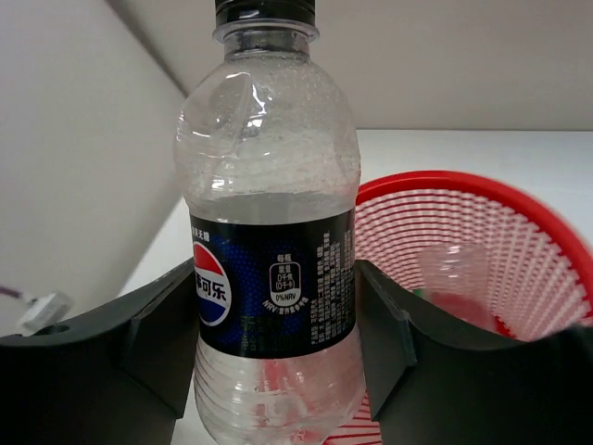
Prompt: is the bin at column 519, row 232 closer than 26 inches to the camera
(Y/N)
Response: Y

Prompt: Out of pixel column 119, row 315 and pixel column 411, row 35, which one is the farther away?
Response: pixel column 411, row 35

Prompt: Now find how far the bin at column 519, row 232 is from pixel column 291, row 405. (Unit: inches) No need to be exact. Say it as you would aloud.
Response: ten inches

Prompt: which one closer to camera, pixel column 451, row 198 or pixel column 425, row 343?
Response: pixel column 425, row 343

